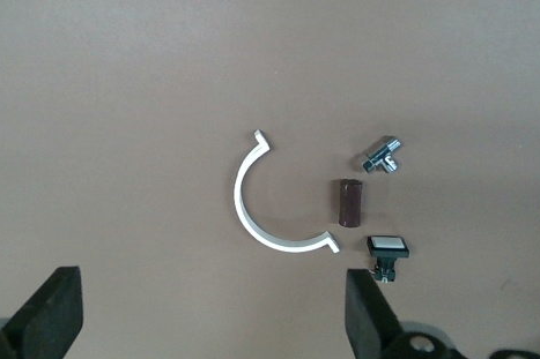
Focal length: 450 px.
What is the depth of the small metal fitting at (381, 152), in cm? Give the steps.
Actual size: about 4.3 cm
Edge pixels: (379, 166), (384, 136)
Size in pixels = sqrt((384 - 379)^2 + (166 - 136)^2) = 30 px
Distance from the camera = focal length * actual size / size in pixels = 450 * 4.3 / 30 = 64.5 cm
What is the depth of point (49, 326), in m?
0.125
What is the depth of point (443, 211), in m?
0.621
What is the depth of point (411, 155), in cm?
61.2
